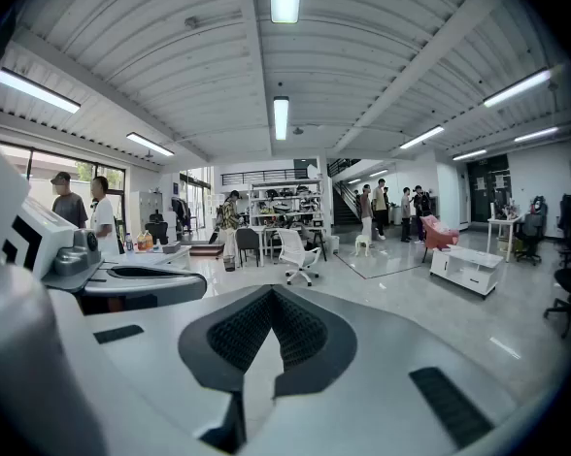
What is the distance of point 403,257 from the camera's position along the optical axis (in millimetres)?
2677

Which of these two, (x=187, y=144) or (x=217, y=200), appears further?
(x=217, y=200)

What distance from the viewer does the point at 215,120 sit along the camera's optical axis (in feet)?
6.97

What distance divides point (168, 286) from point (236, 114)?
9.704 feet

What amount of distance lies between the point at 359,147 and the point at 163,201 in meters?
6.42

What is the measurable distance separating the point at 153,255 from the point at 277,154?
12.763 ft

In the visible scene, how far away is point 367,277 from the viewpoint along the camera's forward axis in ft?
7.05

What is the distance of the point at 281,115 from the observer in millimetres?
1819

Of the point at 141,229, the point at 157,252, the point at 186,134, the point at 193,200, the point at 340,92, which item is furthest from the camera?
the point at 193,200

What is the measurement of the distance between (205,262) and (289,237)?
2326 millimetres

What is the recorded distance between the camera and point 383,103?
163.8 centimetres

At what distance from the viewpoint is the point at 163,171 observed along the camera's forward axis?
373.6cm

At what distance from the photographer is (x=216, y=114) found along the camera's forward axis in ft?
6.36

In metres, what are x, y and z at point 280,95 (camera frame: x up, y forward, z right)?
(2.042, 1.753, -0.053)

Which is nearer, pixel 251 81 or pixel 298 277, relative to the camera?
pixel 251 81

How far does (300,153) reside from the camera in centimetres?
397.0

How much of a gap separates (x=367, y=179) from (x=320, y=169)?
269.8 centimetres

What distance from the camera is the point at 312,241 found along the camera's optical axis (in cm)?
307.2

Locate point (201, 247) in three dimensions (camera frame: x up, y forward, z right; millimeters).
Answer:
(-602, 3805, -2383)

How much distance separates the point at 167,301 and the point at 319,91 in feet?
8.98

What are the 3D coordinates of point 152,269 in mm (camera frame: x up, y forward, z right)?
(-49, 124, -144)

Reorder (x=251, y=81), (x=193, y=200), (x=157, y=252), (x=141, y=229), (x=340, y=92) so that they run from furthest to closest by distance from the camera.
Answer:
1. (x=193, y=200)
2. (x=141, y=229)
3. (x=340, y=92)
4. (x=251, y=81)
5. (x=157, y=252)

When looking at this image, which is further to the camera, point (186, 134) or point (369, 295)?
point (186, 134)
